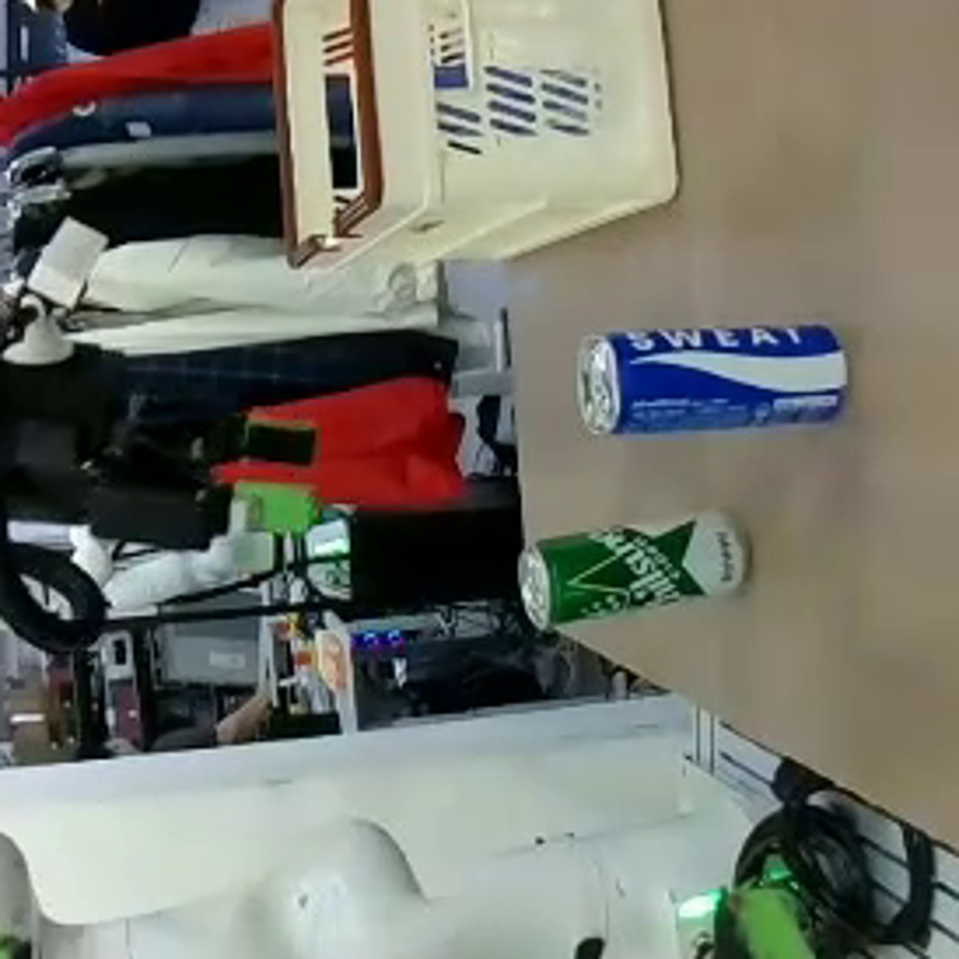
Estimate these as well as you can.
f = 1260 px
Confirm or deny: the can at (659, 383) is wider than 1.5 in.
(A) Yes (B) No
(A) Yes

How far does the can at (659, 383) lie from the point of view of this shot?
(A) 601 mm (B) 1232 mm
(A) 601 mm

